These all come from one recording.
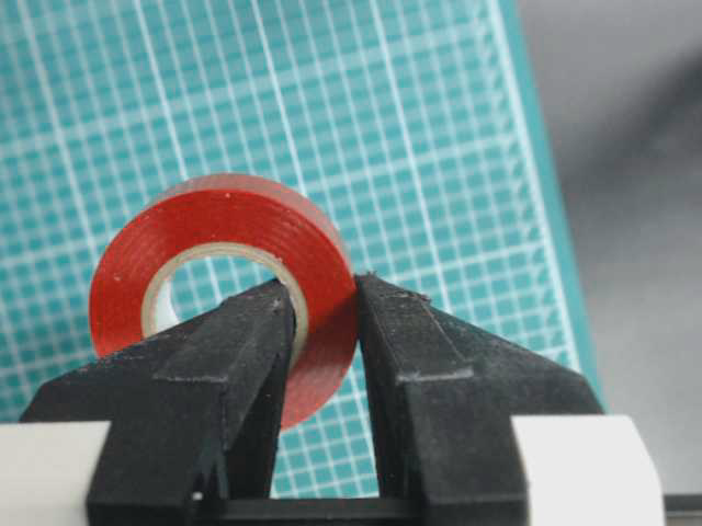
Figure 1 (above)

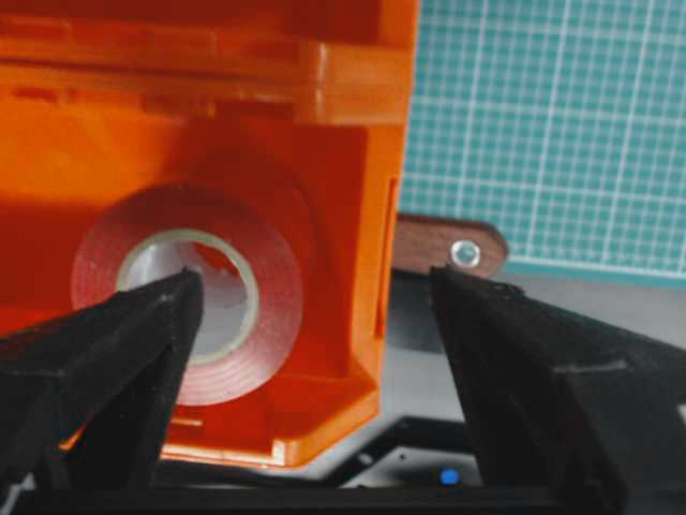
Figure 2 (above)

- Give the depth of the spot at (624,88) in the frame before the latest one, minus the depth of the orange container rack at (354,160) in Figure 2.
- 88mm
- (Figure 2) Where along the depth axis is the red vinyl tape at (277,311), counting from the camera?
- 184mm
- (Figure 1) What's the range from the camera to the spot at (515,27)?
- 308mm
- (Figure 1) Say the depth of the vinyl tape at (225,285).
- 332mm
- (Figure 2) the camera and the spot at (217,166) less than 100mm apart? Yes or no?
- No
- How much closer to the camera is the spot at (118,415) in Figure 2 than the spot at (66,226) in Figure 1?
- 197mm
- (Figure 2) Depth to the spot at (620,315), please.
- 481mm
